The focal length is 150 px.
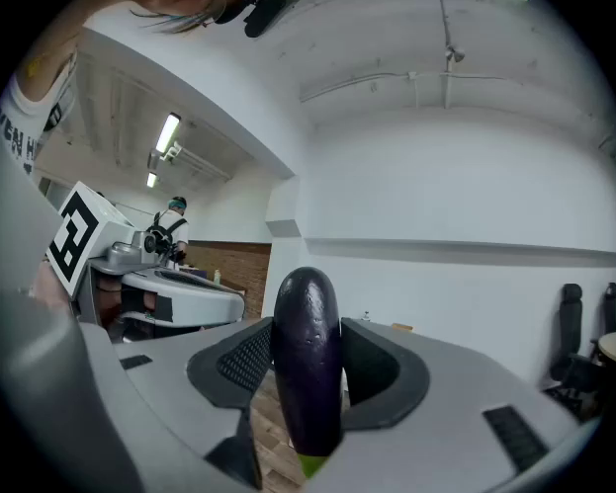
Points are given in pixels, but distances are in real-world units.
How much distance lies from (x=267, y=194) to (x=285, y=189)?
33.46 inches

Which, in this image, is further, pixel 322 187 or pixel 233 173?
pixel 233 173

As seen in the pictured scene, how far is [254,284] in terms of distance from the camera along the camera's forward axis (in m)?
2.38

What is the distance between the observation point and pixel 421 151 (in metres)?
1.22

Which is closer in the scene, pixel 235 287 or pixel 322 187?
pixel 322 187

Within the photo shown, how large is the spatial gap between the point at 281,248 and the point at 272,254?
16.5cm

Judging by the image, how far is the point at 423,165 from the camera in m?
1.19

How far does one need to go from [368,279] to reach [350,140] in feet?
5.85

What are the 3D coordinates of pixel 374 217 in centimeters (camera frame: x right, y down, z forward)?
(63.7, -27.6, 135.9)

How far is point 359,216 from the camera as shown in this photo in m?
1.44

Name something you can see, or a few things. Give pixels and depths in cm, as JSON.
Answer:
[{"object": "eggplant", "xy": [308, 355], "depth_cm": 9.0}]

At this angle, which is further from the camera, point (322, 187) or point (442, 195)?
point (322, 187)

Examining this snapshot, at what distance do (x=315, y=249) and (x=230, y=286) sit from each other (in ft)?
6.19

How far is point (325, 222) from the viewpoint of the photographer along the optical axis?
1.63m

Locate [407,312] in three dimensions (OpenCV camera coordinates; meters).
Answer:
(0.886, 0.587, 1.123)

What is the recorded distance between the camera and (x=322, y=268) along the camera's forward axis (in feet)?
5.53

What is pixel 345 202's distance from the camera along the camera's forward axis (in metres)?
1.56

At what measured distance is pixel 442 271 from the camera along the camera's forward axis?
1039 mm
